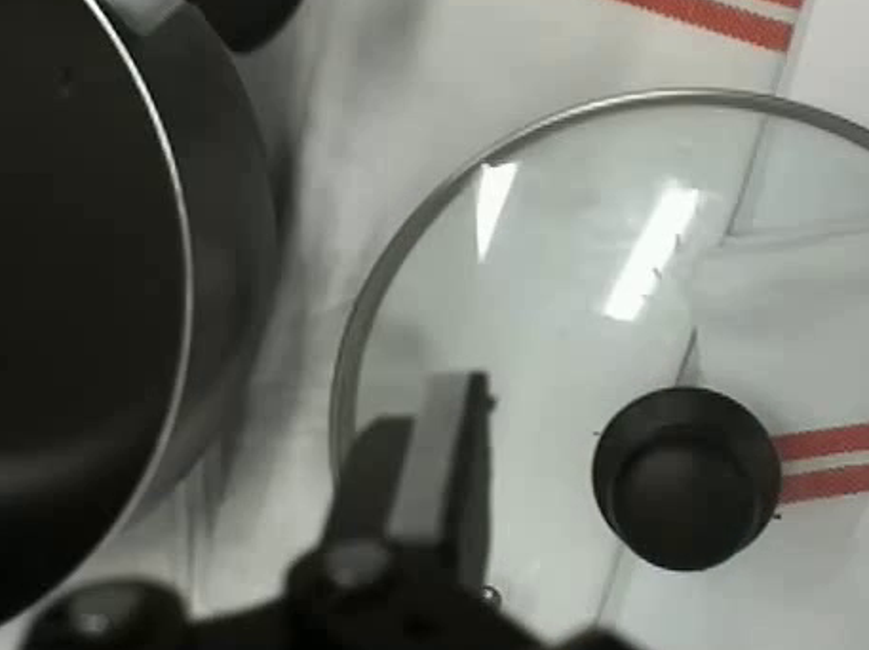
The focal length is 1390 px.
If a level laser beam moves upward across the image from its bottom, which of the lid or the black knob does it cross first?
The black knob.
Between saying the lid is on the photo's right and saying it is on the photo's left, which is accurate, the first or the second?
The first.
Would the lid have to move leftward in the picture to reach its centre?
Yes.
